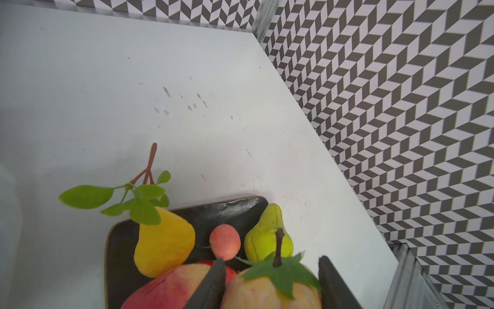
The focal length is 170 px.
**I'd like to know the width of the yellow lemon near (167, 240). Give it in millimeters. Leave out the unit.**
52

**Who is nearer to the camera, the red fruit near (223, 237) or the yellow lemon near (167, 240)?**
yellow lemon

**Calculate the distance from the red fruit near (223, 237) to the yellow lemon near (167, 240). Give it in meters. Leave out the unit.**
0.064

